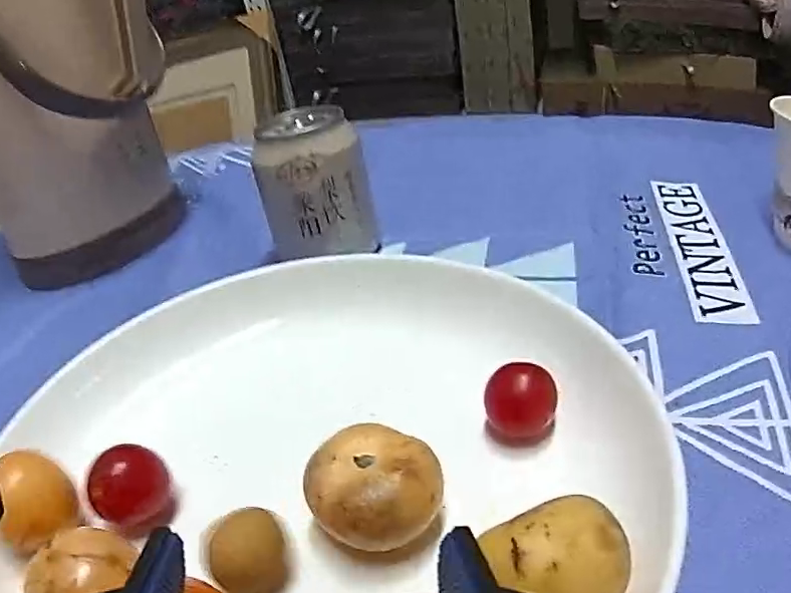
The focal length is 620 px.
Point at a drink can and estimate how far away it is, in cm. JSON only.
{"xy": [315, 181], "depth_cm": 32.3}
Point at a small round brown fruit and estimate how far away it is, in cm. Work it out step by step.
Position in the image: (247, 551)
Endpoints: (206, 568), (290, 544)
Size in the image = √((290 − 206)² + (568 − 544)²) = 87 px
True size ≈ 2.7 cm
Depth = focal length × true size / size in the image = 620 × 2.7 / 87 = 19.2 cm
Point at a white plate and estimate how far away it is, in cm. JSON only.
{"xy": [318, 322], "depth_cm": 29.0}
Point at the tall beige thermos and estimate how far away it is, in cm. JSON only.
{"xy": [38, 61], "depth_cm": 34.9}
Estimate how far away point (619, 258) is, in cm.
30.7
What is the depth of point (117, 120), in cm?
40.9
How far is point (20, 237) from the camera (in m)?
0.440
